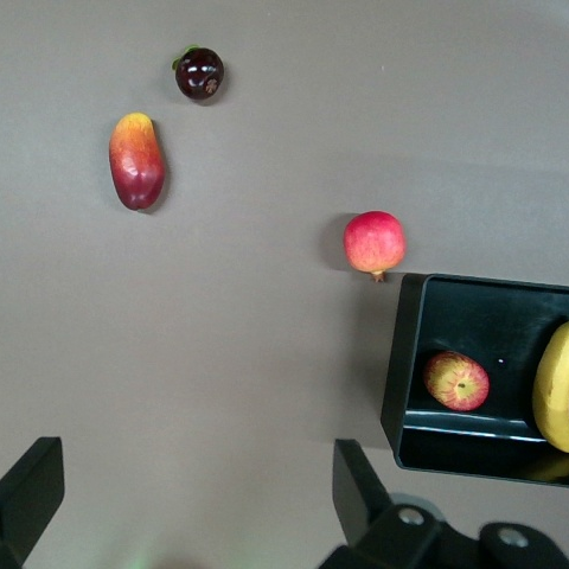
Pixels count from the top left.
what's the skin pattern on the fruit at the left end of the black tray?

red streaks over yellow

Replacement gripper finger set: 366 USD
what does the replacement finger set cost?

The replacement gripper finger set costs 366 USD.

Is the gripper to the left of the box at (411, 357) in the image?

Yep.

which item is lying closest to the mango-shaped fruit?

the dark purple round one

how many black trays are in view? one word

One

